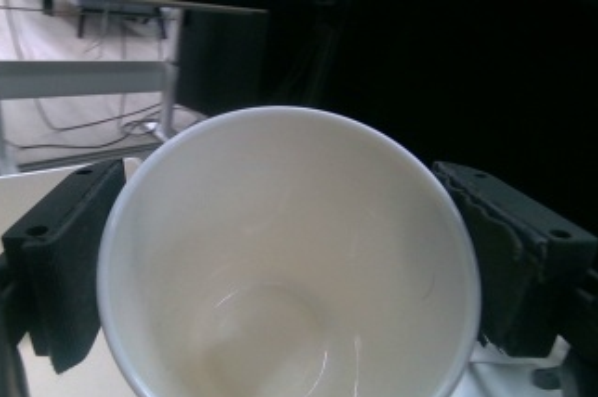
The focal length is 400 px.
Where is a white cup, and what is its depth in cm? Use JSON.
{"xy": [286, 279], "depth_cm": 12.9}
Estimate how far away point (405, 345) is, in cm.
9.4
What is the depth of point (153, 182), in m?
0.093
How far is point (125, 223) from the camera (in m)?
0.088
